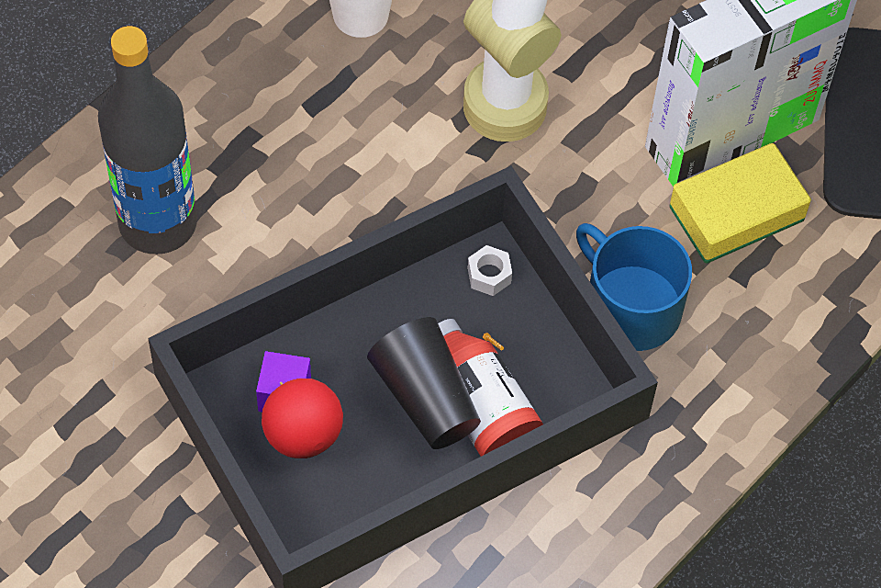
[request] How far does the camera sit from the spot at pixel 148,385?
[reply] 2.13 meters
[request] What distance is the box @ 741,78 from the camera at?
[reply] 2.12 meters
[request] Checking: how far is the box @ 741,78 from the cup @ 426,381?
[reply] 0.41 meters
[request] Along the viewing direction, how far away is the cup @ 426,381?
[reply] 2.02 meters
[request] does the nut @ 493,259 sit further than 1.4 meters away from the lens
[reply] Yes
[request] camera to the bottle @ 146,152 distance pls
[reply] 2.03 meters
